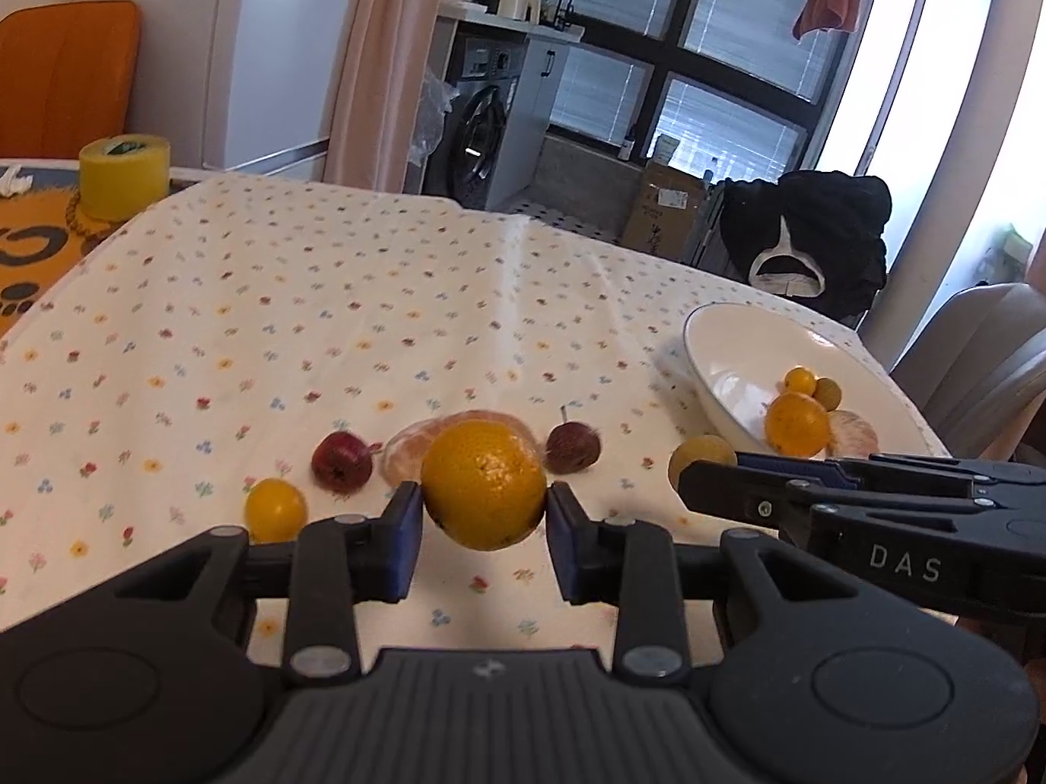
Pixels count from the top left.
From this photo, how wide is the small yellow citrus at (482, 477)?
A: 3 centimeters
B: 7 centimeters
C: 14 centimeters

A

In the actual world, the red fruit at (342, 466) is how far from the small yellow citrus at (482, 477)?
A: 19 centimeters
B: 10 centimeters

B

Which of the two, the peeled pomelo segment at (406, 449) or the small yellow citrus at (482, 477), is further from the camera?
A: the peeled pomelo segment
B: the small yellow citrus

A

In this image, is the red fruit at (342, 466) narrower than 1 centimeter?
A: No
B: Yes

A

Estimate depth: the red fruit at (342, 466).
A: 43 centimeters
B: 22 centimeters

B

